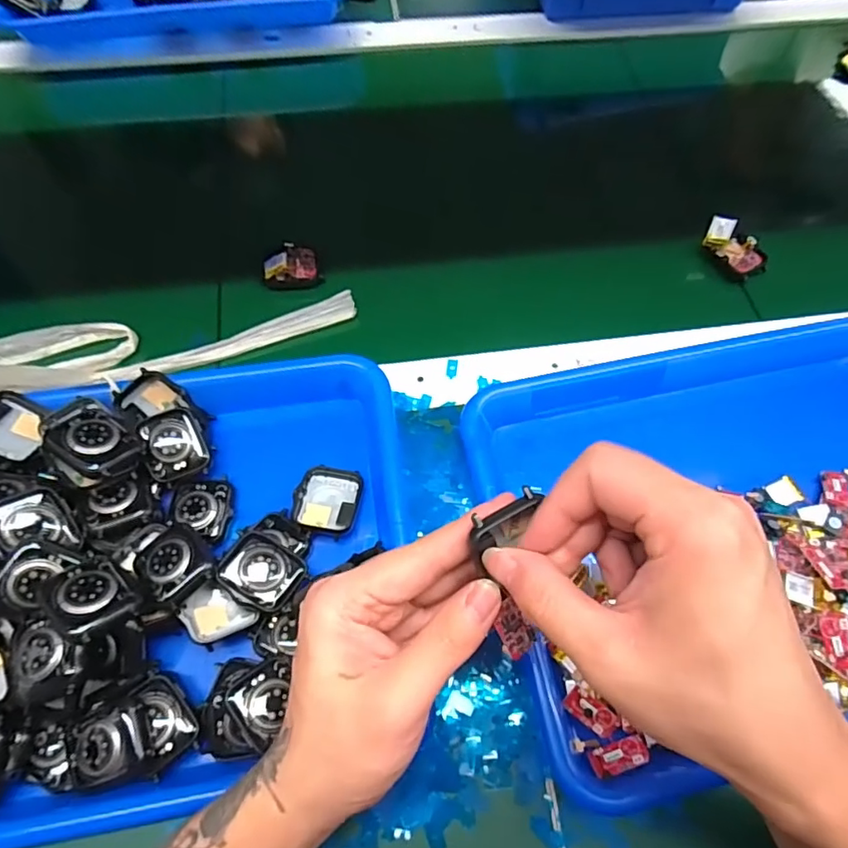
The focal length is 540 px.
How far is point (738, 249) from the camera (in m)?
0.42
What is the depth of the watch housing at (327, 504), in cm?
33.7
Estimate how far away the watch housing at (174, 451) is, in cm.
33.3
